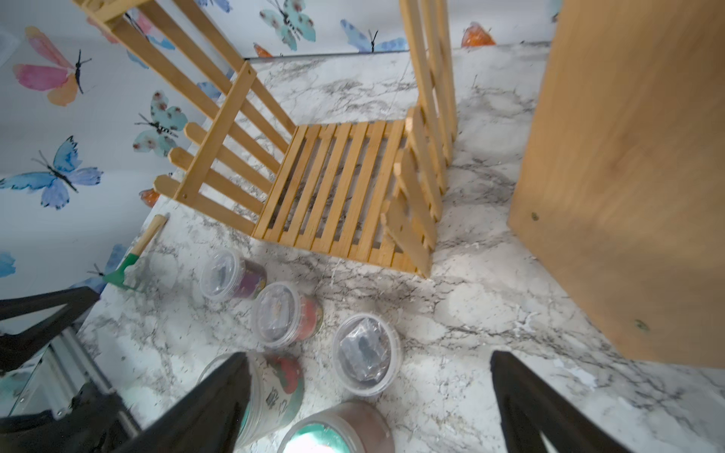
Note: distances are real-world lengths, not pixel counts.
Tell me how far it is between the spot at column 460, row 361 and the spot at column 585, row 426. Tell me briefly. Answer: ~22.6cm
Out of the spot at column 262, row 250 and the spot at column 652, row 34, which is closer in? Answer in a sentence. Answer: The spot at column 652, row 34 is closest.
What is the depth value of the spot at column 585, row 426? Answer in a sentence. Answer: The depth is 6.3cm.
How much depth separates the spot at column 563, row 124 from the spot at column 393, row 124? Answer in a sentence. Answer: Depth difference is 24.7cm.
